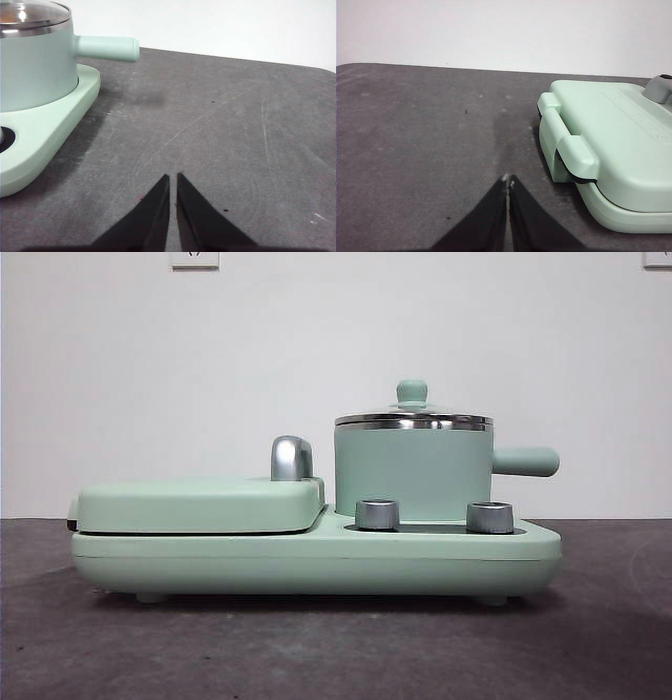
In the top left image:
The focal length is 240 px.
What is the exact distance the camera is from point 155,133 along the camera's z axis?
1.150 ft

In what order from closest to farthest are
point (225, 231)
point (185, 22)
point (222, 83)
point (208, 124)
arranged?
1. point (225, 231)
2. point (208, 124)
3. point (222, 83)
4. point (185, 22)

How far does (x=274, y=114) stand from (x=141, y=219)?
40.8 centimetres

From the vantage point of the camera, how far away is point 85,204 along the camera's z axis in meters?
0.239

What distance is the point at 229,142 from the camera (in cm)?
35.0

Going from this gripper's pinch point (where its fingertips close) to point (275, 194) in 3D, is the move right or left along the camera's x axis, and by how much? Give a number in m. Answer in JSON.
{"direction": "right", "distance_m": 0.119}

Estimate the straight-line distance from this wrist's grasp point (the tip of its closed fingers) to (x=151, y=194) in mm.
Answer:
27

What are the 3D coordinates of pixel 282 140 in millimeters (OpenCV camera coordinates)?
(171, 24, 368)

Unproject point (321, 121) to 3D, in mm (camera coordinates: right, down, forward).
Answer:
(267, -5, 427)

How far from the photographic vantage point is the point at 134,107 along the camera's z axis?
405mm

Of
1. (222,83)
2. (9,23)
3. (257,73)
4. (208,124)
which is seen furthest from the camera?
(257,73)

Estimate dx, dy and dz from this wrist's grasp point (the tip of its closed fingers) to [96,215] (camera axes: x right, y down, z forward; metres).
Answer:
(-0.075, 0.058, 0.108)

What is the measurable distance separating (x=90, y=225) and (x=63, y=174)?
0.075m

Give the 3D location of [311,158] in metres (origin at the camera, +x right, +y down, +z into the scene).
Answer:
(0.197, 0.047, 0.338)

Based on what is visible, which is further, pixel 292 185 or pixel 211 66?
pixel 211 66

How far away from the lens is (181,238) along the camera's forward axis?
0.105 m

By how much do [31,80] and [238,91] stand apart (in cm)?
38.3

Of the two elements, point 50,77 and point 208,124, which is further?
point 208,124

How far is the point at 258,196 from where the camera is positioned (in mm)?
270

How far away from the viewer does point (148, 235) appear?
2.79 inches

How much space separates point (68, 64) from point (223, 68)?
423 mm

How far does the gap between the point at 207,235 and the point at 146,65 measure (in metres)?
0.542

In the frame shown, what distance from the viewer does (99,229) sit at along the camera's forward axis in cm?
21.9

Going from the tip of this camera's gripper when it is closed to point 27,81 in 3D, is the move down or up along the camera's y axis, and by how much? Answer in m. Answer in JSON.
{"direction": "up", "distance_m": 0.077}

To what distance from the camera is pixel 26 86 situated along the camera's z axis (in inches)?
10.15

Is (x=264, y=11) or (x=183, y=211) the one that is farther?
(x=264, y=11)

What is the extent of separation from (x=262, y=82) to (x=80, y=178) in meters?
0.464
